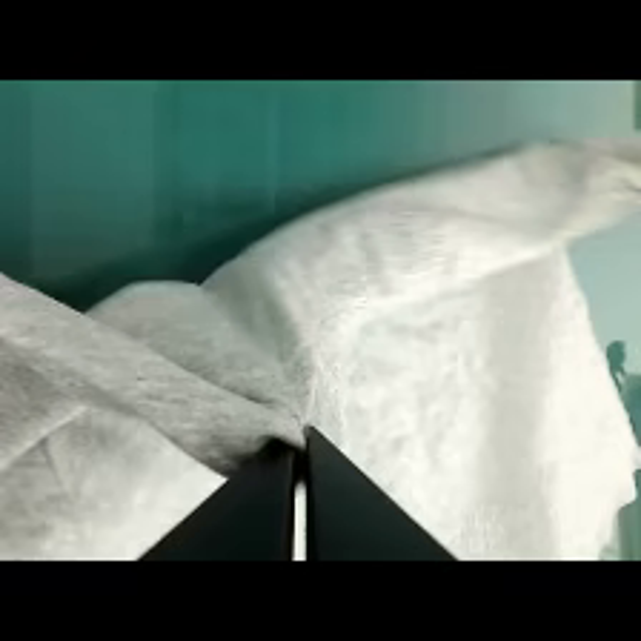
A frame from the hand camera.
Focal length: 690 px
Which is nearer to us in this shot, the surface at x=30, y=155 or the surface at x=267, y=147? the surface at x=30, y=155
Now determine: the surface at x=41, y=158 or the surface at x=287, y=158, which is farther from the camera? the surface at x=287, y=158
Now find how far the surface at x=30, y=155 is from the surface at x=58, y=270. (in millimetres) 37 mm
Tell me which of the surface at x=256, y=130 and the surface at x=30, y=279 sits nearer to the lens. the surface at x=30, y=279
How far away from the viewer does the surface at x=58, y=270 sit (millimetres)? 226 mm
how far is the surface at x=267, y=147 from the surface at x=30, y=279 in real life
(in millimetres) 111 mm
